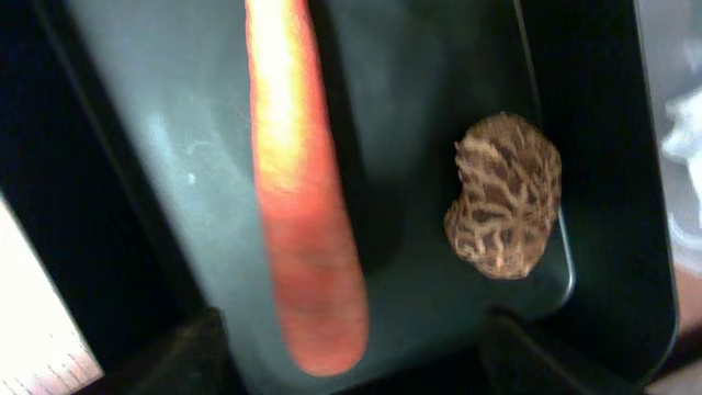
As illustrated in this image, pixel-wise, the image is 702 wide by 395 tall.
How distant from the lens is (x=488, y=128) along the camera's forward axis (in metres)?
0.130

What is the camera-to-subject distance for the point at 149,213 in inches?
5.45

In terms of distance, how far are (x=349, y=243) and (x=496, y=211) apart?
0.179 ft

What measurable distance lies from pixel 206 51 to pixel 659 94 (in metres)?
0.178

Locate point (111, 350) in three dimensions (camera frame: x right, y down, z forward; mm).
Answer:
(-76, 48, 111)

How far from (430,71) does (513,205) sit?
60 mm

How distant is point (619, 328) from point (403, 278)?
88 mm

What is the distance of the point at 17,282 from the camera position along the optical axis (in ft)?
0.450

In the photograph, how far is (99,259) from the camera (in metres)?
0.118

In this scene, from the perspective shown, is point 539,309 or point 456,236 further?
point 539,309

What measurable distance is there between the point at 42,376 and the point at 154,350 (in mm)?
128

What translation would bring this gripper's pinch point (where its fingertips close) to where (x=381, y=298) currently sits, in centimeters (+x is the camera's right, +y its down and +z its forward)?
(1.3, 1.1, 6.1)

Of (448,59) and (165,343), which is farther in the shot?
(448,59)

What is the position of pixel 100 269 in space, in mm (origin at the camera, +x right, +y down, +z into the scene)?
(-84, 24, 117)

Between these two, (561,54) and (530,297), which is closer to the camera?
(561,54)

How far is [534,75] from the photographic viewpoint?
143mm

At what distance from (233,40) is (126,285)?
0.097 metres

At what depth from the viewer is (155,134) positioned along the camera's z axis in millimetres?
133

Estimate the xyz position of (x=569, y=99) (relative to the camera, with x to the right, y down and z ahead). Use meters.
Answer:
(0.082, -0.037, 0.134)

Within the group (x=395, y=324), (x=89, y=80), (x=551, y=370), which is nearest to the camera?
(x=551, y=370)

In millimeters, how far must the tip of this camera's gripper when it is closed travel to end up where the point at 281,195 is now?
47

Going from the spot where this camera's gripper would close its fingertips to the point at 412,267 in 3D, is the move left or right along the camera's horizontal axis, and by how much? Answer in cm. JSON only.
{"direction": "right", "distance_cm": 2.7}

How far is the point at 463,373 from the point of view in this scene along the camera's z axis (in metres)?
0.157

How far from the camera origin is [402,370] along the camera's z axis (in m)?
0.164

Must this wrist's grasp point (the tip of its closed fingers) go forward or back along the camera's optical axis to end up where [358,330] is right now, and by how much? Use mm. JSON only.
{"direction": "forward", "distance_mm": 34}

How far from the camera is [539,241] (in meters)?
0.134

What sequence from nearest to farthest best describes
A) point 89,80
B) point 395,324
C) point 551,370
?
point 551,370 → point 89,80 → point 395,324
